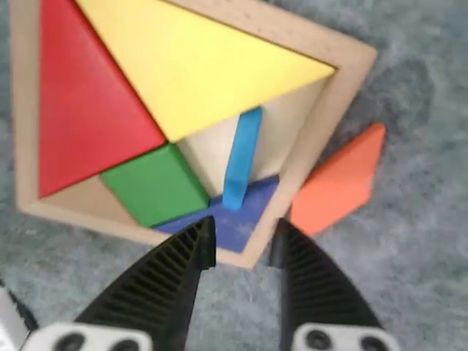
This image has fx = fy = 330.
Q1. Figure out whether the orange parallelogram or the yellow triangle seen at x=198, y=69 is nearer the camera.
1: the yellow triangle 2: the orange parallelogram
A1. 1

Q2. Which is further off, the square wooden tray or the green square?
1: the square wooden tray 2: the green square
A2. 2

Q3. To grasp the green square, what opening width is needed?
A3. 0.04 metres.

